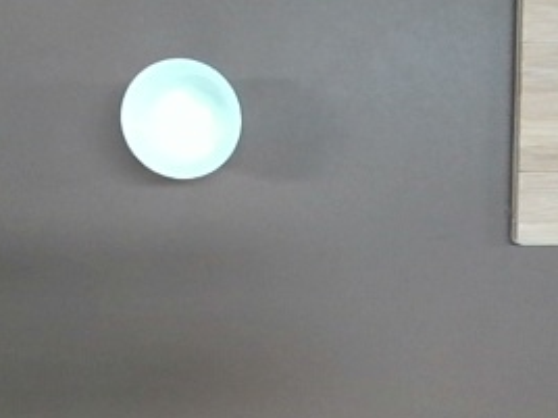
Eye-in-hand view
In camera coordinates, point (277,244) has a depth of 0.609 m.
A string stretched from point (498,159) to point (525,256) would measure 0.077 m.
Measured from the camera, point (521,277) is 0.607 m away.
